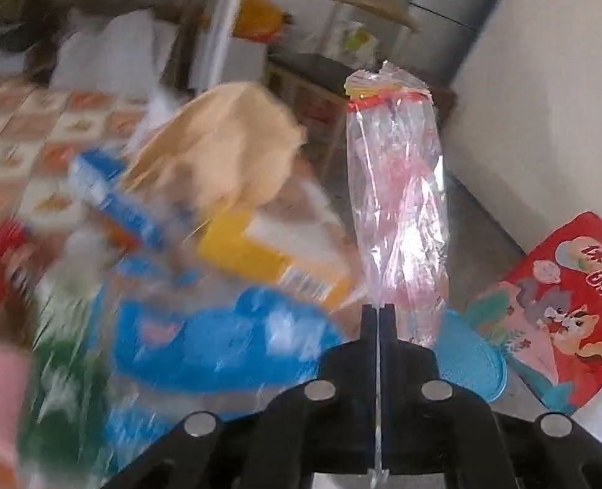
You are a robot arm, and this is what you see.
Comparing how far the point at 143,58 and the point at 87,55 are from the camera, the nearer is the point at 87,55.
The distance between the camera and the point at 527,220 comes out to 1.4 m.
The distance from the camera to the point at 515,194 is 1.5 m.
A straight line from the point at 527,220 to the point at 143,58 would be 1.8 m long.
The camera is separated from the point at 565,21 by 1.2 m.
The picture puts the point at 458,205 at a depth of 1.7 m.
